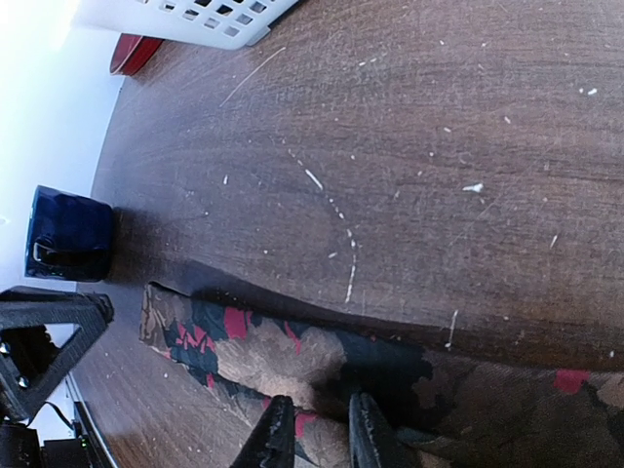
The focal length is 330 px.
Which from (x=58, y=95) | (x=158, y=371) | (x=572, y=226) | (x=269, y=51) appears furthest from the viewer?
(x=58, y=95)

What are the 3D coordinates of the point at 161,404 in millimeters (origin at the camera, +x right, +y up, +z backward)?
(-101, -113, -180)

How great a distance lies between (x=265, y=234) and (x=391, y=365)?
77mm

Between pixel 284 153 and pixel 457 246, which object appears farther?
pixel 284 153

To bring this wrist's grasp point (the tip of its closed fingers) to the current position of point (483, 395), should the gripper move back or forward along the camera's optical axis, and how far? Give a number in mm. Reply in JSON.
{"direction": "back", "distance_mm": 23}

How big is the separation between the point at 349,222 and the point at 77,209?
0.881 ft

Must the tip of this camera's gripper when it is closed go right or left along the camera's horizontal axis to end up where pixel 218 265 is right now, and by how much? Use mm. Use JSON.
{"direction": "left", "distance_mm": 49}

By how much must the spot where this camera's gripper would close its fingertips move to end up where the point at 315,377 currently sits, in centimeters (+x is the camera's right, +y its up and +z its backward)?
(-0.2, 0.7, -0.9)

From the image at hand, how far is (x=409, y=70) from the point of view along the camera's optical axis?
106mm

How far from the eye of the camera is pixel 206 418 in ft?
0.483

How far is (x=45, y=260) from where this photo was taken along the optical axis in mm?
204

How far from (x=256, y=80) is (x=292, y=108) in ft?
0.137

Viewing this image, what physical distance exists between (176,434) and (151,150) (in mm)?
217

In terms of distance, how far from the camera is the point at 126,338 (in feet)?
0.750

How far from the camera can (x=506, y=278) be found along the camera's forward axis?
0.077 metres

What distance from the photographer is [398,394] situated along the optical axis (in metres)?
0.084

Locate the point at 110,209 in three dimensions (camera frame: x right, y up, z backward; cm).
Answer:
(-20.5, 2.2, -28.7)

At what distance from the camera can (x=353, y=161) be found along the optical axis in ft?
0.381

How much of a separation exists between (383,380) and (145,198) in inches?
8.88

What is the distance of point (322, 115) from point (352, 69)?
2.3cm

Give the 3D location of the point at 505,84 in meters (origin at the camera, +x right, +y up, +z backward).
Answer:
(0.058, 0.045, -0.083)

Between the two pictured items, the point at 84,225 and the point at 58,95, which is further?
the point at 58,95

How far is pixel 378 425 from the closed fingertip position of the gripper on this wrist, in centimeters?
2.6

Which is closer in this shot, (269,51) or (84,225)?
(269,51)

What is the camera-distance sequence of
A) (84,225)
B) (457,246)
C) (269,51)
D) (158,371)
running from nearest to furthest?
(457,246)
(269,51)
(158,371)
(84,225)

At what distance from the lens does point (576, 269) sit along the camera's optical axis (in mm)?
65

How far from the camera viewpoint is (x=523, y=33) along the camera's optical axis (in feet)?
0.263
